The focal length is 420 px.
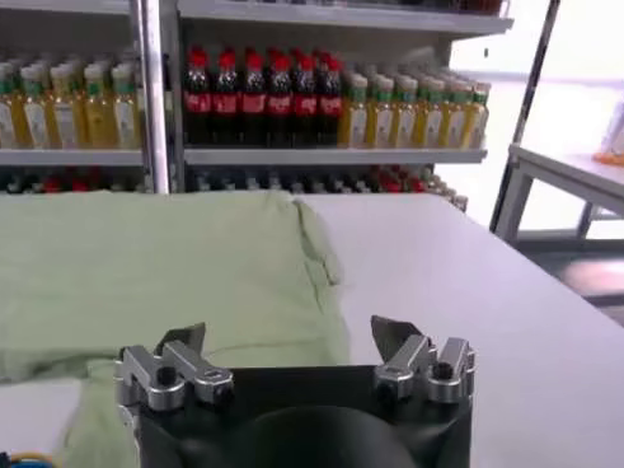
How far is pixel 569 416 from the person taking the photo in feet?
0.910

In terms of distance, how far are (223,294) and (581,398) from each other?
0.266 m

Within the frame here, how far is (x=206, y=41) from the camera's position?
1015 millimetres

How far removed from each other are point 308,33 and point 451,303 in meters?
0.917

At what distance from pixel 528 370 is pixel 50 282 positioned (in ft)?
1.221

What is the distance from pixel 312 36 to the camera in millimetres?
1086

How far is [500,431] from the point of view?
261 mm

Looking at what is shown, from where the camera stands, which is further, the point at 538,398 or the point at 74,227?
the point at 74,227

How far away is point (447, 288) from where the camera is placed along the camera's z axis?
0.396m

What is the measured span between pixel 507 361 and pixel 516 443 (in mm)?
74

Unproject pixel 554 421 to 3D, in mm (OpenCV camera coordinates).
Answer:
(151, 117, 273)

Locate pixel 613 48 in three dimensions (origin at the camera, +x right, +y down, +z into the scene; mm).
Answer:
(1381, -851, 2046)

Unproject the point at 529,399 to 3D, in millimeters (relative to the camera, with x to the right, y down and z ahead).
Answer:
(143, 110, 287)

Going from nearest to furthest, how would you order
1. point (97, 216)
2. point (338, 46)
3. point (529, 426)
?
point (529, 426) → point (97, 216) → point (338, 46)

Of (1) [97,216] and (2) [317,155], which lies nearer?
(1) [97,216]

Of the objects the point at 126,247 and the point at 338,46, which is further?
the point at 338,46

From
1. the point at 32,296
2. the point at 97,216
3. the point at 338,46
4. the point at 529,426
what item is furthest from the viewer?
the point at 338,46

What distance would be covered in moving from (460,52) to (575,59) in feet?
3.682

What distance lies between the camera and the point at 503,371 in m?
0.309

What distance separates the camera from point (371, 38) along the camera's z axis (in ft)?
3.709

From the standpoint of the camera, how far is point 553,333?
0.354 metres

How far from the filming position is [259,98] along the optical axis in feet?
2.809

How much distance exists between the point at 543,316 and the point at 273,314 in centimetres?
23.2
